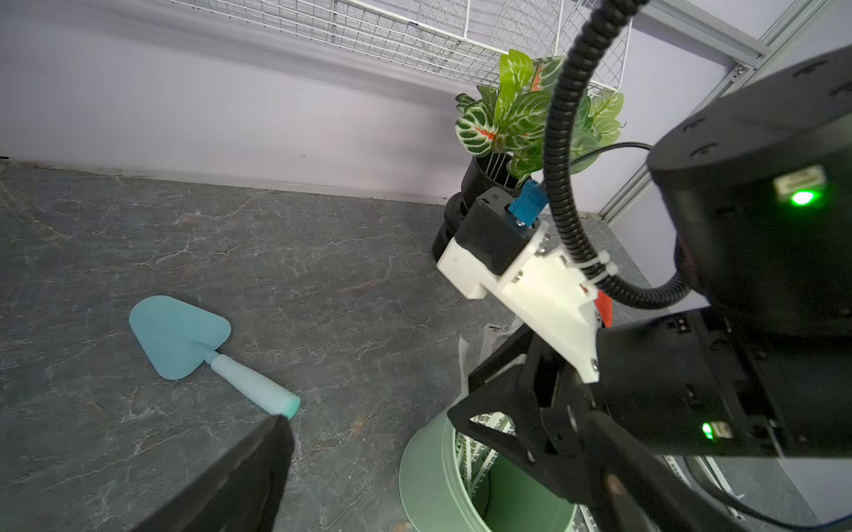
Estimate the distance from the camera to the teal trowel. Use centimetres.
Its depth is about 32.9 centimetres.

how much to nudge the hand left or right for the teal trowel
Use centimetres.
Should be 27.3 centimetres to the left.

